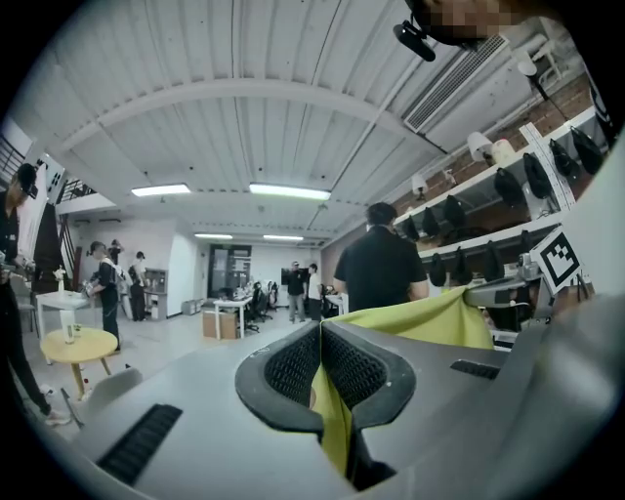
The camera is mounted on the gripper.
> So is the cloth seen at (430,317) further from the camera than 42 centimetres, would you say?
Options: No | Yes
No
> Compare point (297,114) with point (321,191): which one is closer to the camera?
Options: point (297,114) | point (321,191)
point (297,114)
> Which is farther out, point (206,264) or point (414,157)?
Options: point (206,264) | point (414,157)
point (206,264)
